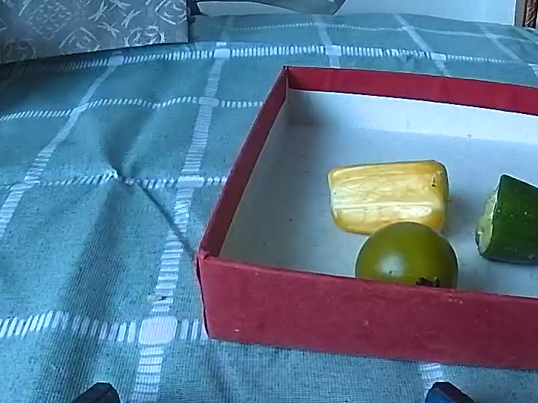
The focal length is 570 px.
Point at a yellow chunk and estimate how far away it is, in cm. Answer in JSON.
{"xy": [374, 195], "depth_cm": 21.9}
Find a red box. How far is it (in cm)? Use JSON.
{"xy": [256, 290], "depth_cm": 16.6}
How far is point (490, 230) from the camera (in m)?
0.201
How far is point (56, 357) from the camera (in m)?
0.174
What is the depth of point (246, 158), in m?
0.227
